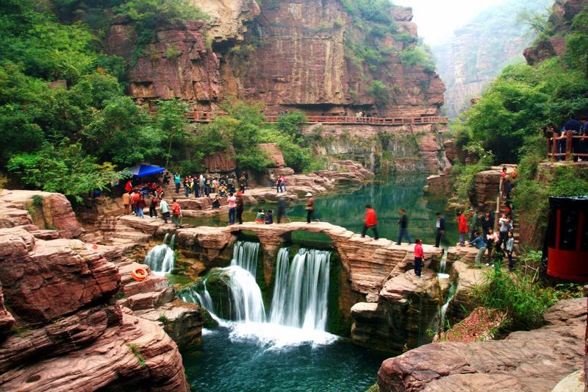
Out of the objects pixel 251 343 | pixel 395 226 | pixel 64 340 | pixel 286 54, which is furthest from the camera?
pixel 286 54

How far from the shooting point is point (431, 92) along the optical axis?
50000mm

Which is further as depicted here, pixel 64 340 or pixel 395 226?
pixel 395 226

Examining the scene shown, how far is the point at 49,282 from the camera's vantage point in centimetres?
718

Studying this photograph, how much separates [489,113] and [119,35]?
81.8 feet

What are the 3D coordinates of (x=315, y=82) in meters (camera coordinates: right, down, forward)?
(2.13, -11.11, 41.78)

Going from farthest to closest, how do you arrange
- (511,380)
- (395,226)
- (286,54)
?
(286,54) > (395,226) > (511,380)

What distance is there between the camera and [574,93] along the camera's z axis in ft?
53.5

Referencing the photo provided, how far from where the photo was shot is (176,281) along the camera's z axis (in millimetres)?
14008

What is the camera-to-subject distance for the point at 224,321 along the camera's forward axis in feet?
44.2

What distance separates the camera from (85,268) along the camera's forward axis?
7.53m

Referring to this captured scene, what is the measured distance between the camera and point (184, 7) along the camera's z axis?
30688 millimetres

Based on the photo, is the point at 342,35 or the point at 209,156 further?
the point at 342,35

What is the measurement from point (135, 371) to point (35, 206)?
26.6 ft

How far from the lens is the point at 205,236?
1502cm

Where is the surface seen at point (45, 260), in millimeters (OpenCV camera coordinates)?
(-4201, 1092, 7188)

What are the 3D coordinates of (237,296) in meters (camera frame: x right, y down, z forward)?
(-1.81, 3.23, 13.67)

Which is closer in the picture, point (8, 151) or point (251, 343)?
point (251, 343)

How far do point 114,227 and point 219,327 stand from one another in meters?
6.73

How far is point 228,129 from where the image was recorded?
27297mm

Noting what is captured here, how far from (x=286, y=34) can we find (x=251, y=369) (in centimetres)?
3754

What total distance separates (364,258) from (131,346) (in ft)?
23.5

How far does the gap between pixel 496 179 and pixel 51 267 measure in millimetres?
14748
